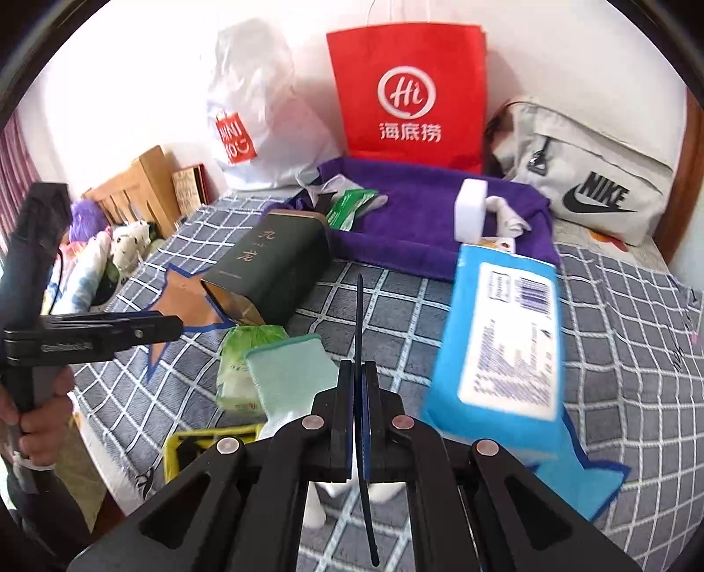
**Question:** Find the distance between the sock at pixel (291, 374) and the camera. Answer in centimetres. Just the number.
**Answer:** 19.5

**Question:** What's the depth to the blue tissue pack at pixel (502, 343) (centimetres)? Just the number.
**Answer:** 15.1

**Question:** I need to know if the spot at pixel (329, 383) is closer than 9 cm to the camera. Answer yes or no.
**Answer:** No.

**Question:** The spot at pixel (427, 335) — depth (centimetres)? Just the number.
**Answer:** 23.0

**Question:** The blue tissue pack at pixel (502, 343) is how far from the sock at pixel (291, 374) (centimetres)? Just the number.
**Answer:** 15.0

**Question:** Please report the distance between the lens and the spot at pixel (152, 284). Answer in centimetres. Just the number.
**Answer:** 32.6

